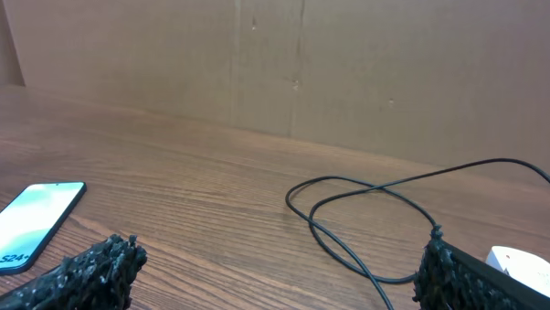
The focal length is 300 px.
Prompt: Test item: indicate whether the phone is located left or right of the gripper.
Response: left

Prompt: Please estimate how far the phone lies ahead of the gripper tips along its pointing axis. Use centimetres.
Response: 20.3

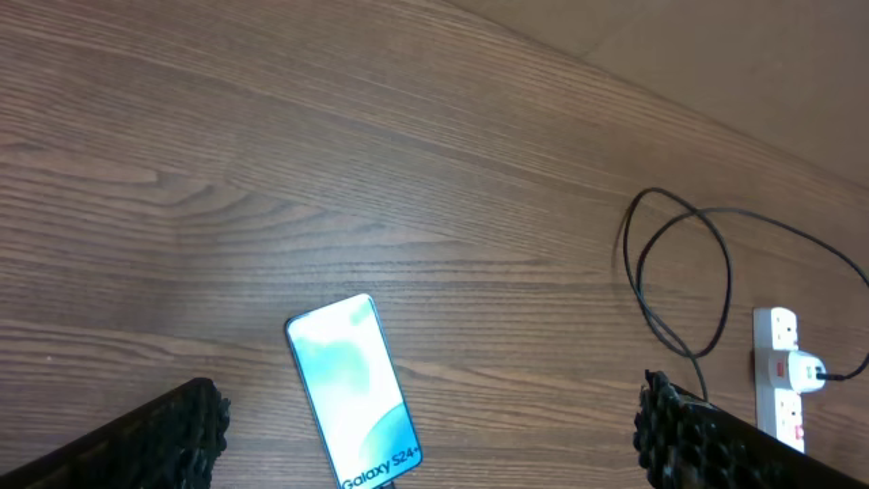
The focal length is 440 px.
Prompt: Test item: indicate whether the phone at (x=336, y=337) is located left or right of the gripper.
Response: left

Prompt: Please estimate how far the phone lies ahead of the gripper tips along its pointing axis. Use centimetres.
Response: 22.8

